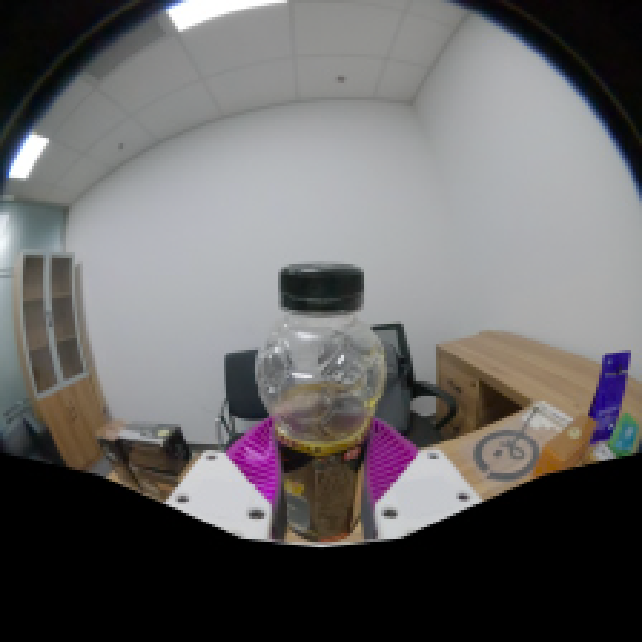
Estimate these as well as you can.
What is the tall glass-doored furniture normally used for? It is normally used for storing and displaying things such as books or files.
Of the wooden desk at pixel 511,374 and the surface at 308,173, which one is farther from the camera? The surface at 308,173
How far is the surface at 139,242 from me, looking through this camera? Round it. 1.5 metres
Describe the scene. A gripper with magenta finger pads is holding a clear bottle with a black cap in an office. Behind it are dark chairs, wooden furniture and plain white walls. A wooden cabinet stands on the left, and a few small items lie on the desk to the right.
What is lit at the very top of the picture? It is a ceiling light panel.
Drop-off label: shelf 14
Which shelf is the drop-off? Shelf 14
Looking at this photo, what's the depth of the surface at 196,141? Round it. 1.4 metres
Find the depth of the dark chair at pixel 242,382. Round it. 1.3 metres
